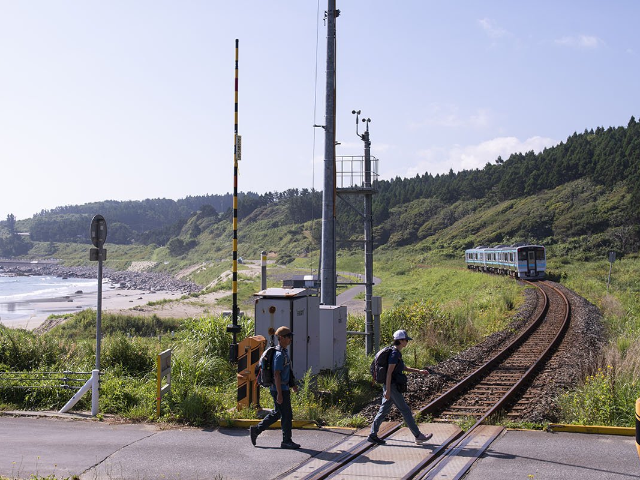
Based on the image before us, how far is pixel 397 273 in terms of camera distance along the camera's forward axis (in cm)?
6730

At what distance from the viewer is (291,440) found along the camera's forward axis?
773 cm

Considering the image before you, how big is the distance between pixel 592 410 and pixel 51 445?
7640 mm

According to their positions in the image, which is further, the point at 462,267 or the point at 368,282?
the point at 462,267

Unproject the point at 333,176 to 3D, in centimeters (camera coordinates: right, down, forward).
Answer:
(30, -152, 1468)

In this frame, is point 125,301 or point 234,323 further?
point 125,301

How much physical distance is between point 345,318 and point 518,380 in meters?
3.79

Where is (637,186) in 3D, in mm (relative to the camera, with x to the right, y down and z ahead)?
(39423, -6683, 79435)

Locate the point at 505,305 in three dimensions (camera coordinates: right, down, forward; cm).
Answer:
(863, 306, 2933)

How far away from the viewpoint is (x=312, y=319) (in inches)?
467

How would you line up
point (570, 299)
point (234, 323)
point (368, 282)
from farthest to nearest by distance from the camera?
point (570, 299)
point (368, 282)
point (234, 323)

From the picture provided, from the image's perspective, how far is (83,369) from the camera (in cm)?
1133

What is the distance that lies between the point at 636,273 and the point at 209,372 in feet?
139

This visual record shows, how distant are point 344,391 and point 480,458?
421cm

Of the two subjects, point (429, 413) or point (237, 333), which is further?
point (237, 333)

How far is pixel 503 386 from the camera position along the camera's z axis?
1277 cm

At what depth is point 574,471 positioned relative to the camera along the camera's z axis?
686 cm

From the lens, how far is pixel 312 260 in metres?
80.1

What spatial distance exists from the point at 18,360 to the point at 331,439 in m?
6.93

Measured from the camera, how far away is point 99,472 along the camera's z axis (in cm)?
645

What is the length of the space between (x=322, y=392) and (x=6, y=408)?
5.24 m

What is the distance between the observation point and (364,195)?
15789 millimetres

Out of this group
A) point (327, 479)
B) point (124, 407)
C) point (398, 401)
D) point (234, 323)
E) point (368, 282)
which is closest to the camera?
point (327, 479)
